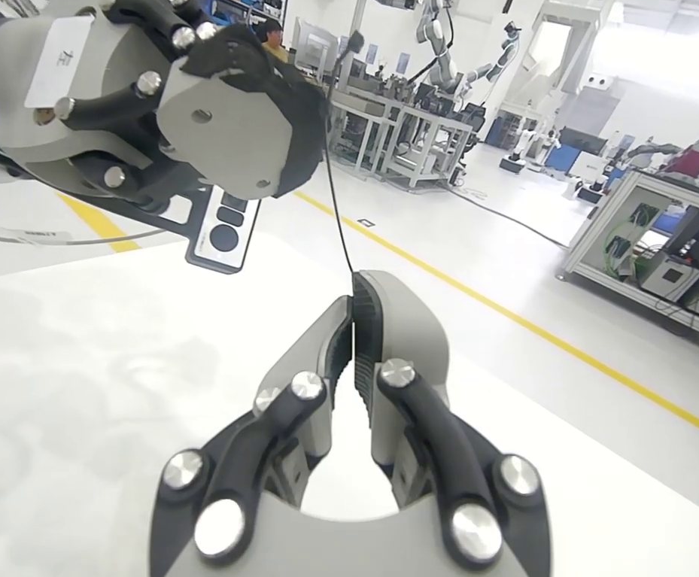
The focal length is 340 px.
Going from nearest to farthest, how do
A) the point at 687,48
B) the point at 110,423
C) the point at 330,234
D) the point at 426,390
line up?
the point at 426,390 → the point at 110,423 → the point at 330,234 → the point at 687,48

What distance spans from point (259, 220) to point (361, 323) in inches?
87.26

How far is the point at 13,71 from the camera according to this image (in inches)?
5.04

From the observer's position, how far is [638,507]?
329mm

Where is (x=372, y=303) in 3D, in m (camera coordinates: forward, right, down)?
(0.106, 0.007, 0.005)

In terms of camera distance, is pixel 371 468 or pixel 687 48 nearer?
pixel 371 468

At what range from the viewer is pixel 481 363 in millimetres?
1610

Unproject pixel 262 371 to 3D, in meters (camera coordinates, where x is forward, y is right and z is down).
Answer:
(0.342, -0.089, 0.085)

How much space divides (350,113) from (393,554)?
460.0cm

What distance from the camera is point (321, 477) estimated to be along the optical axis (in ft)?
0.879

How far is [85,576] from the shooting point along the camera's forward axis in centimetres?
18.4

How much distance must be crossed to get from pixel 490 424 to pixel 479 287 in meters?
2.074

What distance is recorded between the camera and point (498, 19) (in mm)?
4558

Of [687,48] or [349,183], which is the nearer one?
[349,183]

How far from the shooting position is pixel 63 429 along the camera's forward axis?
24.3cm

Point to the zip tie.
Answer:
[338,207]

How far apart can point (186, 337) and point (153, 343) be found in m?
0.030

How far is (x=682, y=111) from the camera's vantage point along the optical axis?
14.722 feet
